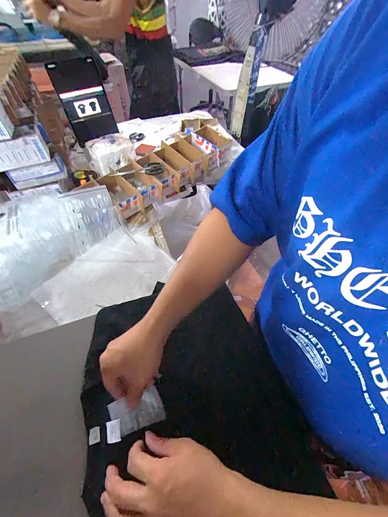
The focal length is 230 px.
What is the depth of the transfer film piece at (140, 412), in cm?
34.6
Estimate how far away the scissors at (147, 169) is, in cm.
81.0
